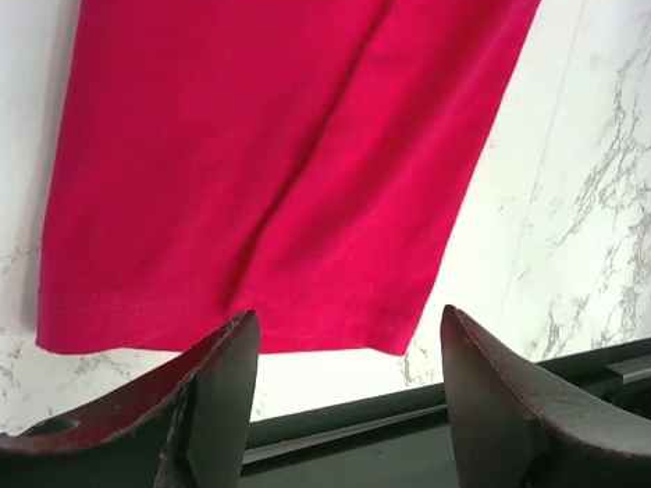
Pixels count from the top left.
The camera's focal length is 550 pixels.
1. Could you figure out which of the spot at [522, 435] and the spot at [529, 89] is farther away?
spot at [529, 89]
2. how far the spot at [608, 274] from the spot at [541, 477]
In cm, please. Digits only.
41.8
3. Could you tell me how far apart the spot at [316, 53] and the spot at [287, 3] really are in cm? Digits only.
2.4
4. Is the spot at [316, 53] nearer than 50 cm to the camera or not? True or false?
True.
5. Let me know the depth of the spot at [541, 477]. In cm, please. Digits only.
6.7
6. Tell me the distance from the viewpoint to the spot at [608, 274]. In cm, please. Digits only.
43.2
7. What is the depth value of the spot at [287, 3] in cm? Digits only.
22.4
